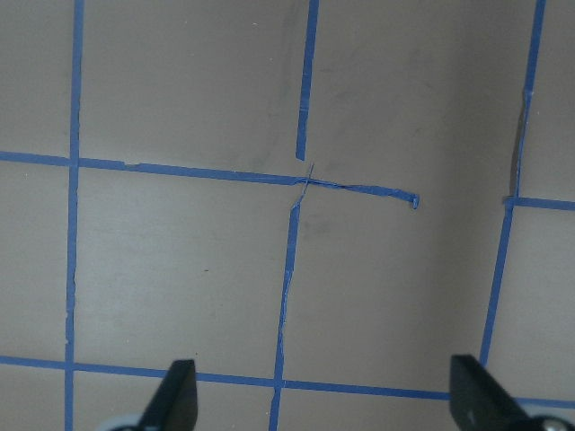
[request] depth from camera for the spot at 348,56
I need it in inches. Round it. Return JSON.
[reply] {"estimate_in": 17}
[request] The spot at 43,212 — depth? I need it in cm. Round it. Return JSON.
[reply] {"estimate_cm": 46}
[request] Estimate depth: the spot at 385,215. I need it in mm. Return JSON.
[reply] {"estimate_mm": 460}
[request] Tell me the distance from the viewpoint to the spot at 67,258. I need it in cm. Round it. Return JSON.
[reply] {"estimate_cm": 46}
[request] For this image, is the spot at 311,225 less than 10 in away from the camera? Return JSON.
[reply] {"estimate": false}
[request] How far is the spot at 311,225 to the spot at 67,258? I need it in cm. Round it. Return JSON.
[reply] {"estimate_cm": 27}
